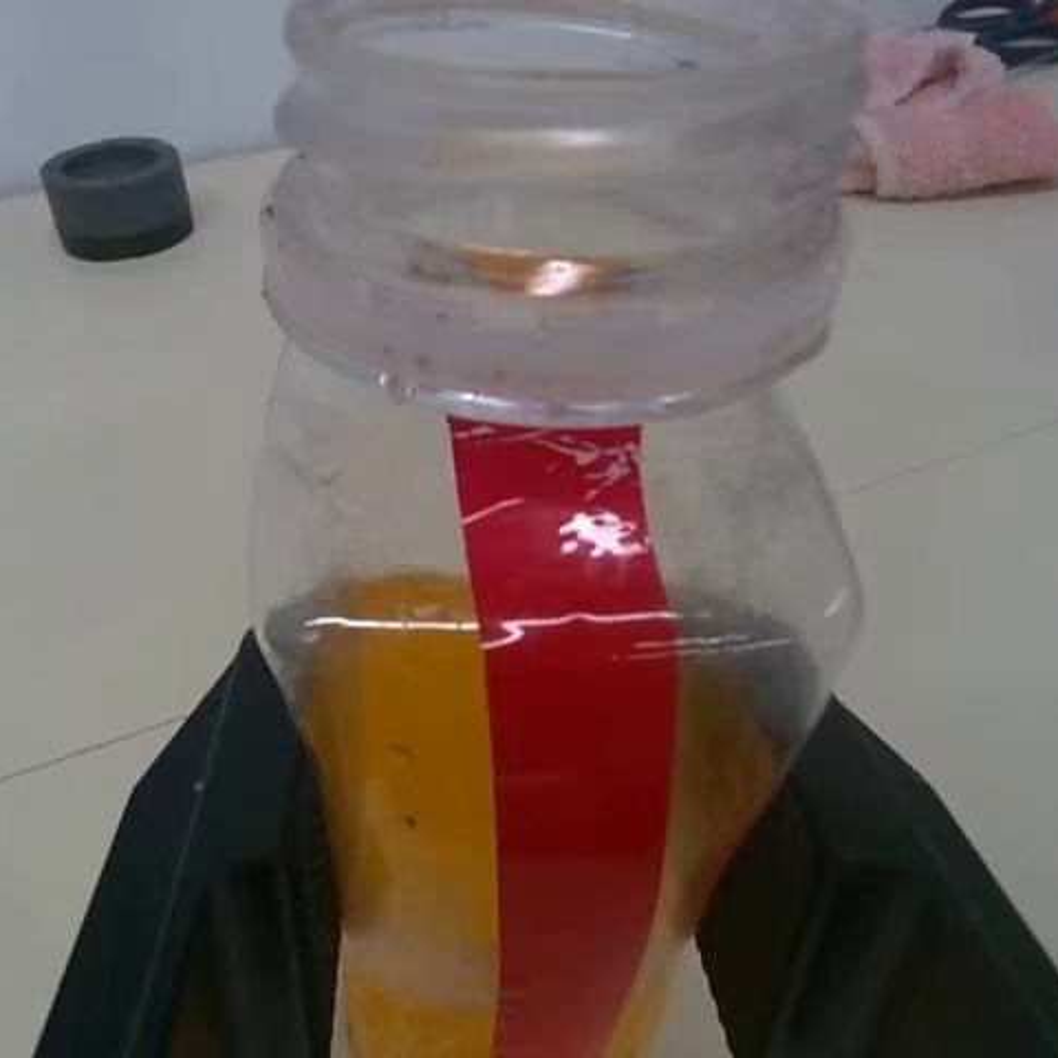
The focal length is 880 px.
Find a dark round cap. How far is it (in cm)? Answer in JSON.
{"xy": [122, 197], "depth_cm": 37.9}
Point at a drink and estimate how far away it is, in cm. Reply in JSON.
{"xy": [400, 818], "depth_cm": 6.4}
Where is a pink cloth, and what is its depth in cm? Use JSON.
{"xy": [959, 115], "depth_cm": 40.0}
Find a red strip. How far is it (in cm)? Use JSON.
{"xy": [571, 730], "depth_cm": 5.9}
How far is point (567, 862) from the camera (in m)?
0.062
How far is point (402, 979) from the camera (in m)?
0.073
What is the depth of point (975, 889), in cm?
6.3
